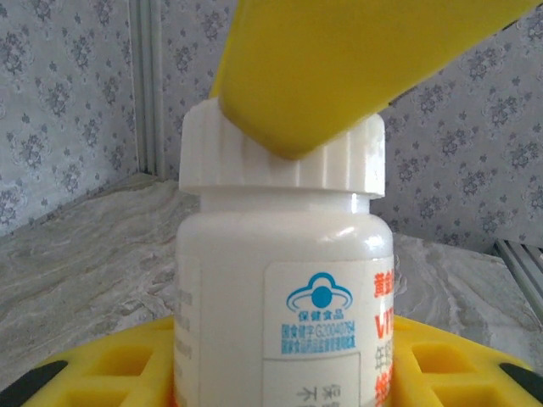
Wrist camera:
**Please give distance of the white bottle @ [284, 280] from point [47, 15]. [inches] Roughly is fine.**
23 inches

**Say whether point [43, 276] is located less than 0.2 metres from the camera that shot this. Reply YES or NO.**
NO

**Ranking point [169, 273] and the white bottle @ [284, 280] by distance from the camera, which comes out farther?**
Point [169, 273]

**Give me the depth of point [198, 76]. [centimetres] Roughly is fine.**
65 centimetres

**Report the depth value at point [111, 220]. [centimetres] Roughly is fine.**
52 centimetres

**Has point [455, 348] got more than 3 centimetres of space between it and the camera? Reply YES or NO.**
YES

